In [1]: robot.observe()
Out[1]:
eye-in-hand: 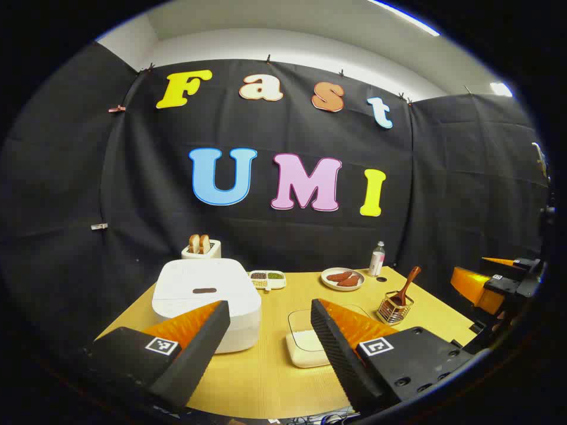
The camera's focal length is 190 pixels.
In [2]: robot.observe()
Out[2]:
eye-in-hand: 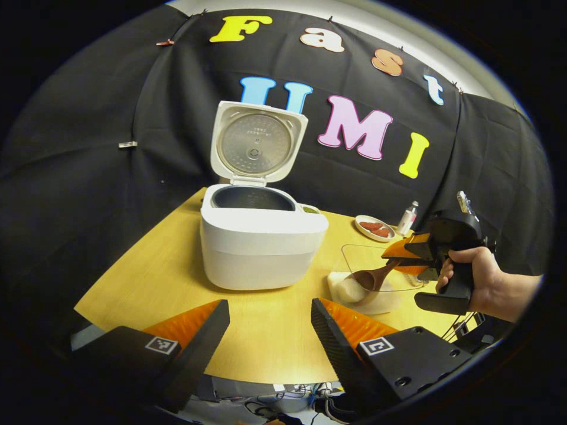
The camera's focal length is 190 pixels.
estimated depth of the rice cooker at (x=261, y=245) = 0.30 meters
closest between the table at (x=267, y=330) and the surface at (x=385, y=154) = the table at (x=267, y=330)
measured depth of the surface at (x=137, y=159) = 0.71 meters
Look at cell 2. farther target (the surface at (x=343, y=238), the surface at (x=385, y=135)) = the surface at (x=385, y=135)
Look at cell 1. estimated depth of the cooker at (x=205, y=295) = 0.35 meters
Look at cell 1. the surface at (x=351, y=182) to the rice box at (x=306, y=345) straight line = 0.90 meters
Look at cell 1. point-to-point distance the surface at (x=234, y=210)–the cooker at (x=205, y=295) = 0.61 meters
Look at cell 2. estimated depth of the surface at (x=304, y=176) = 0.91 meters
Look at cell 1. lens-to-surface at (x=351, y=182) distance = 0.99 meters
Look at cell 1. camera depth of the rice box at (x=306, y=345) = 0.37 meters
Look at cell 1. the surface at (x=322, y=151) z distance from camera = 0.95 meters
